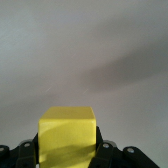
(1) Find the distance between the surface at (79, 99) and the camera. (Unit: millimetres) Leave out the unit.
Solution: 342
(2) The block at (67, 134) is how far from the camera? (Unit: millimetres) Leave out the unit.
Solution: 118
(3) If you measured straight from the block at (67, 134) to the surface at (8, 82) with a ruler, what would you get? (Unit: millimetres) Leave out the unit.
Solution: 262
